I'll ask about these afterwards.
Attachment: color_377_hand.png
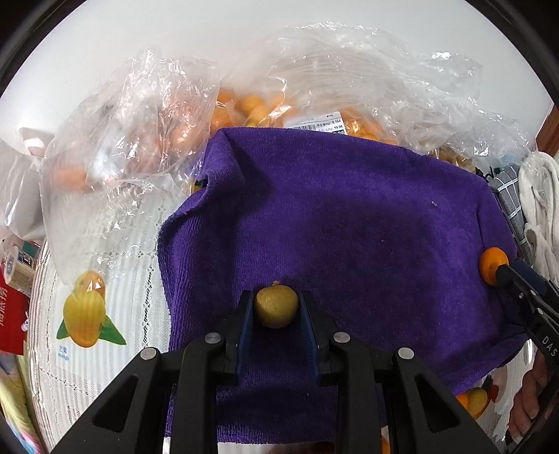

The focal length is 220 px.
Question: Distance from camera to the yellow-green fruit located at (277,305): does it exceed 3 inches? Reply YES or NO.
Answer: YES

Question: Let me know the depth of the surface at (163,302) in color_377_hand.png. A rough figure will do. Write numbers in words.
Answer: five inches

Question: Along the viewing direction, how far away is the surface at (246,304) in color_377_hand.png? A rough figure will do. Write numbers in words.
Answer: four inches

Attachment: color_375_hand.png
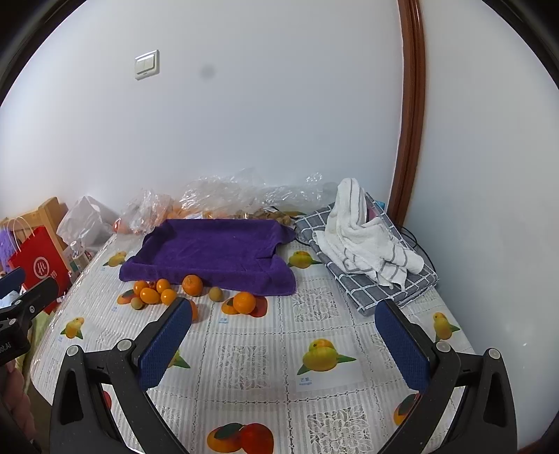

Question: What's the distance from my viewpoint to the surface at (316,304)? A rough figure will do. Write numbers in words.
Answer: fifteen inches

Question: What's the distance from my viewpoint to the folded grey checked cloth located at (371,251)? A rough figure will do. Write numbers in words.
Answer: fifteen inches

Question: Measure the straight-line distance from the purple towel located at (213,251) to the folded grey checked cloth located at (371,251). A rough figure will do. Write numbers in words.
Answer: fourteen inches

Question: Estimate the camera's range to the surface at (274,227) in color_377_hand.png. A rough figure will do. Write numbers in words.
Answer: six inches

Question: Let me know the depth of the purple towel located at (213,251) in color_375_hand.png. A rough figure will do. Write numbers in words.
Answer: nineteen inches

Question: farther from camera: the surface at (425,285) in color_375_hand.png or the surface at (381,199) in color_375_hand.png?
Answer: the surface at (381,199) in color_375_hand.png

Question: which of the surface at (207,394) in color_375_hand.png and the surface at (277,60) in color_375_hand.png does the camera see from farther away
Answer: the surface at (277,60) in color_375_hand.png

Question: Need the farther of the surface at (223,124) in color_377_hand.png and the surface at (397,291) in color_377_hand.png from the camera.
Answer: the surface at (223,124) in color_377_hand.png

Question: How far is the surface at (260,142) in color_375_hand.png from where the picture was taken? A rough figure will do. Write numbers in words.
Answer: twenty-three inches

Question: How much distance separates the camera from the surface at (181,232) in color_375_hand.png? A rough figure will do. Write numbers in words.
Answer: twenty-two inches

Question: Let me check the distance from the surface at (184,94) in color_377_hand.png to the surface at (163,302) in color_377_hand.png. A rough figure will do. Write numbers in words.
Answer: seven inches

